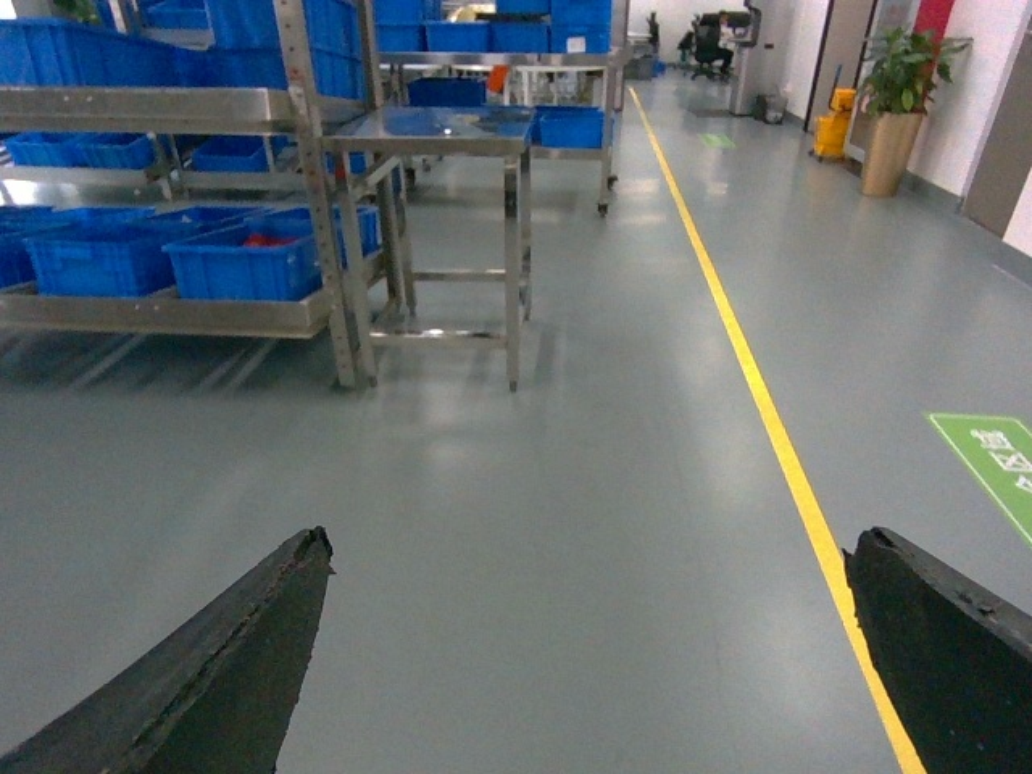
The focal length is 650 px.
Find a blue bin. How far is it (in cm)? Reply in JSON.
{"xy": [213, 265], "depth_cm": 178.0}
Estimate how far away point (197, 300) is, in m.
1.822
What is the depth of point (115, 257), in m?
1.836
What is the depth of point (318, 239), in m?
1.831
